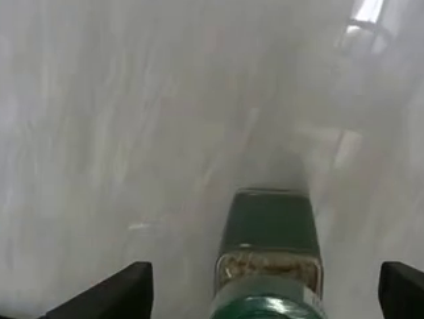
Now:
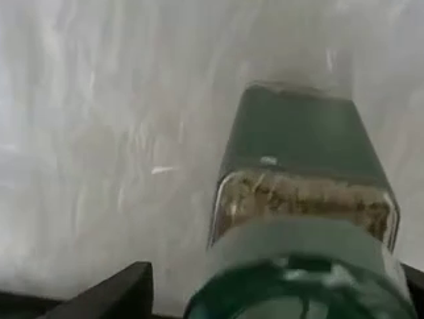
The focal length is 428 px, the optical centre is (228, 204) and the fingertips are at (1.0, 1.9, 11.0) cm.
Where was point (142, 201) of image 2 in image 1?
[146, 257]
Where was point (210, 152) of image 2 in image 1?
[201, 227]
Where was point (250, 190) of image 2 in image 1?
[235, 263]
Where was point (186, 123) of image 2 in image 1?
[186, 204]
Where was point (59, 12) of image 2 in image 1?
[110, 122]
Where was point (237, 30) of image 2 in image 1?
[231, 152]
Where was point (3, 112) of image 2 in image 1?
[53, 185]
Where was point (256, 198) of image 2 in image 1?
[238, 268]
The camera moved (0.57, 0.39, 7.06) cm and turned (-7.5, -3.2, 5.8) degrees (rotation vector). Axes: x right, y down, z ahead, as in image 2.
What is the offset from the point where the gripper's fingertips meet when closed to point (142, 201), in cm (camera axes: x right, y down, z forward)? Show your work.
Same point in image 1: (146, 257)
Lens distortion: small
With the camera's turn undone = (146, 257) rotated by (7.5, 3.2, -5.8) degrees = (174, 207)
Disparity in x = 174 - 142 = 32 px
Pixels from centre = 174 - 228 = -54 px
Depth = (focal length · move right - pixels from centre · move ahead) / disparity = (428 · 0.57 - (-54) · 7.06) / 32 = (243.96 - (-381.24)) / 32 = 625.2 / 32 = 19.5 cm
Right of the camera = (x - centre x) · depth / focal length = (142 - 228) · 19.5 / 428 = -3.9 cm
Down from the camera = (y - centre y) · depth / focal length = (201 - 204) · 19.5 / 428 = -0.1 cm
Offset = (right, down, depth) - fingertips = (-3.9, -0.1, 19.5) - (1.0, 1.9, 11.0) = (-4.9, -2.0, 8.5) cm
Would closing now pinch that exact spot? no
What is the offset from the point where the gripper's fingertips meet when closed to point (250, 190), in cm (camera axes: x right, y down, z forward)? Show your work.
Same point in image 1: (235, 263)
Lens distortion: small
With the camera's turn undone = (235, 263) rotated by (7.5, 3.2, -5.8) degrees = (262, 205)
Disparity in y = 205 - 190 = 15 px
Pixels from centre = 205 - 204 = 1 px
Depth = (focal length · move down - pixels from centre · move ahead) / disparity = (428 · 0.39 - 1 · 7.06) / 15 = (166.92 - 7.06) / 15 = 159.86 / 15 = 10.7 cm
Right of the camera = (x - centre x) · depth / focal length = (250 - 228) · 10.7 / 428 = 0.5 cm
Down from the camera = (y - centre y) · depth / focal length = (190 - 204) · 10.7 / 428 = -0.3 cm
Offset = (right, down, depth) - fingertips = (0.5, -0.3, 10.7) - (1.0, 1.9, 11.0) = (-0.5, -2.2, -0.3) cm
Would closing now pinch that exact spot? no
